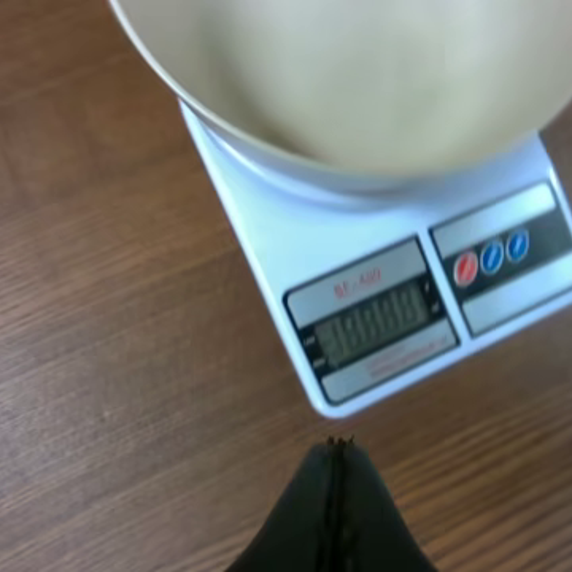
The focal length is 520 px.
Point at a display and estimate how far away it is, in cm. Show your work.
Location: (369, 324)
Endpoints: (323, 347), (423, 299)
Size in pixels = √((423 - 323)² + (347 - 299)²) = 111 px
Real size ≈ 5.1 cm
Distance = focal length × real size / size in pixels = 520 × 5.1 / 111 = 23.9 cm
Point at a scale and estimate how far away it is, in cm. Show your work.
Location: (409, 275)
Endpoints: (251, 267), (539, 140)
Size in pixels = √((539 - 251)² + (267 - 140)²) = 315 px
Real size ≈ 15.0 cm
Distance = focal length × real size / size in pixels = 520 × 15.0 / 315 = 24.8 cm
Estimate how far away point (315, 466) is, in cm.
8.3
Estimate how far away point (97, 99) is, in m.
0.242
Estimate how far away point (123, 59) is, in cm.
24.6
